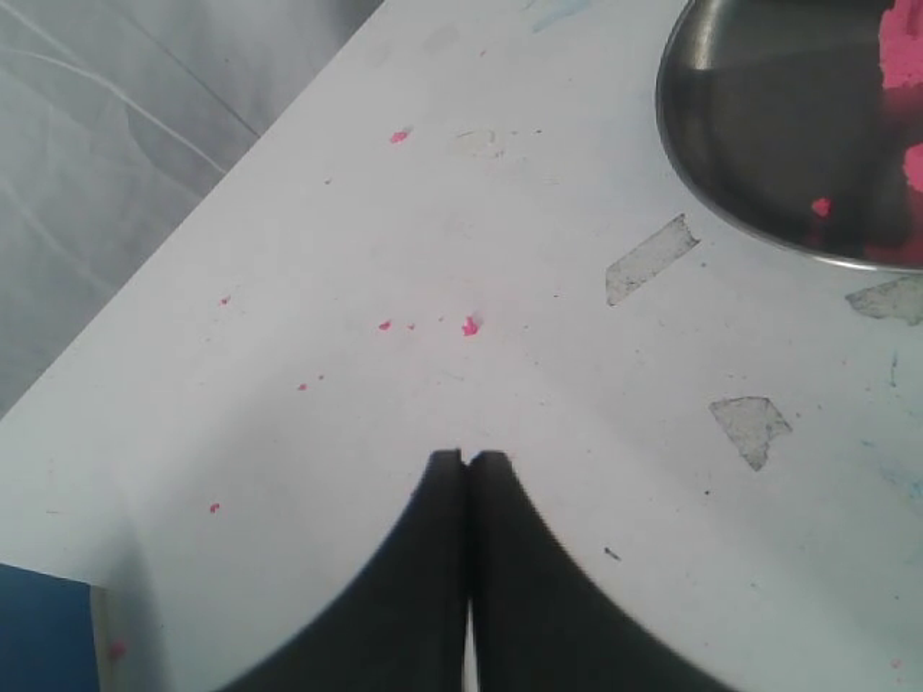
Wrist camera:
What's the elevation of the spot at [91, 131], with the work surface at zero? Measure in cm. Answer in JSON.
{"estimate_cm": 6.9}
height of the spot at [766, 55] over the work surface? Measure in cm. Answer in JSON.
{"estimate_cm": 0.0}
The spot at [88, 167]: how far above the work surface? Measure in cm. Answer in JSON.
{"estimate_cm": 5.1}
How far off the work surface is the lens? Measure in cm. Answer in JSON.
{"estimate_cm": 27.0}
